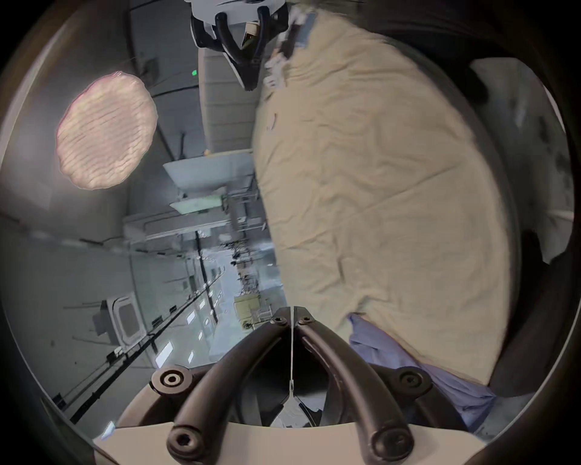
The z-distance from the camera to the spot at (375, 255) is 30 centimeters.
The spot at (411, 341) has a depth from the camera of 22 centimeters.
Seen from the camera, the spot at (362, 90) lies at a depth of 23 centimeters.
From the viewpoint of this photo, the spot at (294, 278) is 79 centimeters away.
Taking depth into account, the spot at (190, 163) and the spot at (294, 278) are 292 centimeters apart.
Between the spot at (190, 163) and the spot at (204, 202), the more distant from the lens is the spot at (204, 202).
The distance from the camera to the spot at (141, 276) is 505 centimeters.
